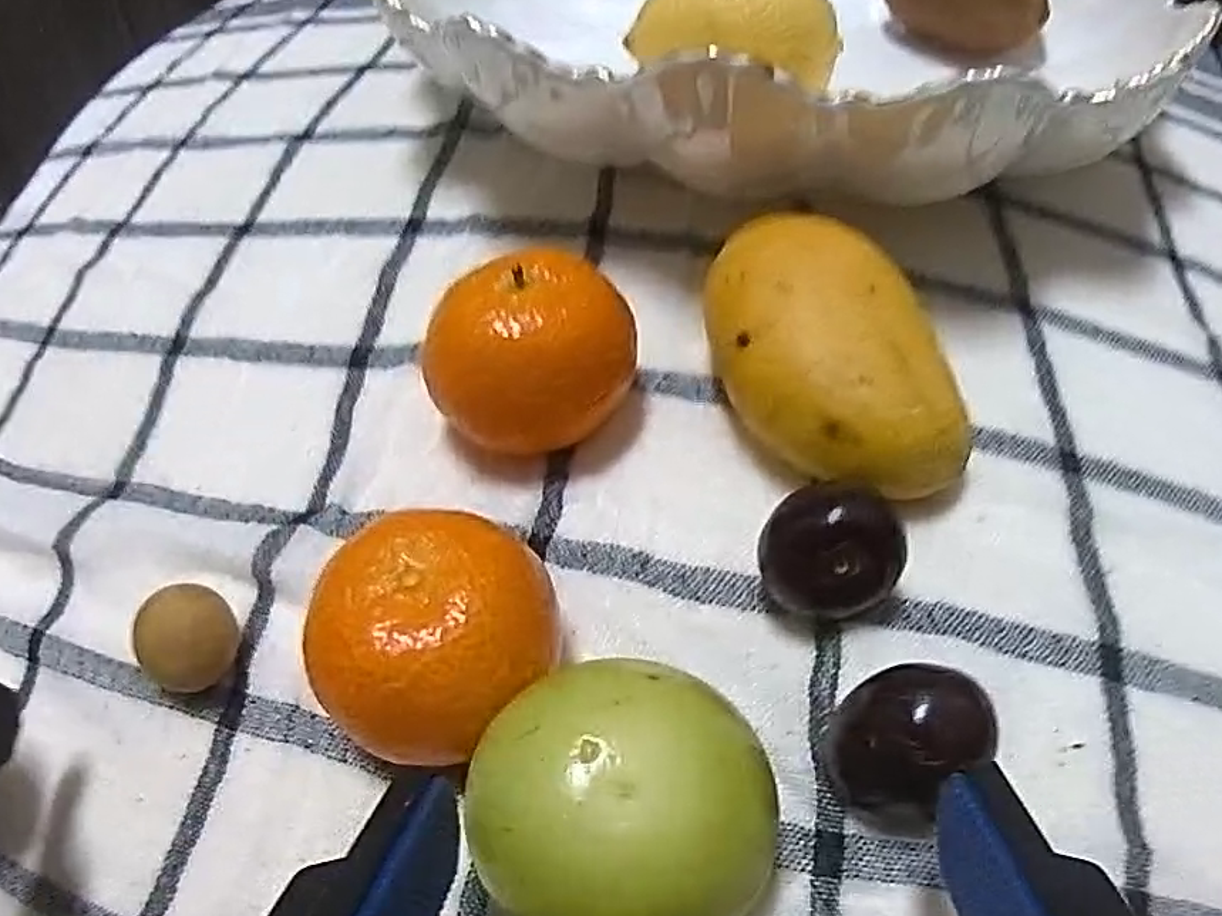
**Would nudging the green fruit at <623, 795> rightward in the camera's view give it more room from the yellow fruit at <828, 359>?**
No

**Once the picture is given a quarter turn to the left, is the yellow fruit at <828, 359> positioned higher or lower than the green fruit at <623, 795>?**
Higher

